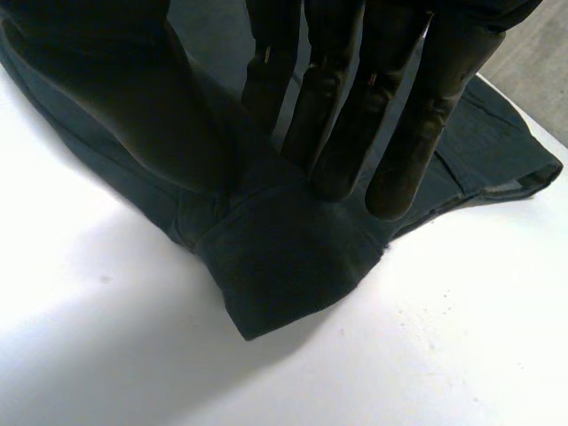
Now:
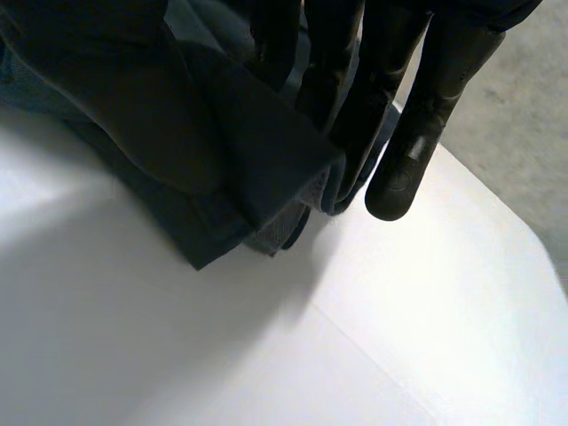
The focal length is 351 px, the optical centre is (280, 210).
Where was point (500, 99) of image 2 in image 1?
out of view
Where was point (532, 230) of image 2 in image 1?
out of view
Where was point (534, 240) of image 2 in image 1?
out of view
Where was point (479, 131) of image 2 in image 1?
out of view
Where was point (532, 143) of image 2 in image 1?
out of view
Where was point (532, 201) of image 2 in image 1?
out of view
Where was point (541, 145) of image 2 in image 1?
out of view
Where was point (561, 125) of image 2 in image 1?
out of view
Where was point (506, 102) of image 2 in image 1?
out of view
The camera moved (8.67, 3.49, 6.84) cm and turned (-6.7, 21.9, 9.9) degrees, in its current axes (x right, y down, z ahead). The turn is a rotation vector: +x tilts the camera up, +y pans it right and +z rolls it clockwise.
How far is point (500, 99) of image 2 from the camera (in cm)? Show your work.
Match in image 1: out of view, so can't triangulate
Depth by eye ≈ 55.9 cm
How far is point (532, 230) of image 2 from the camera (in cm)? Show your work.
Match in image 1: out of view, so can't triangulate
Depth by eye ≈ 60.9 cm
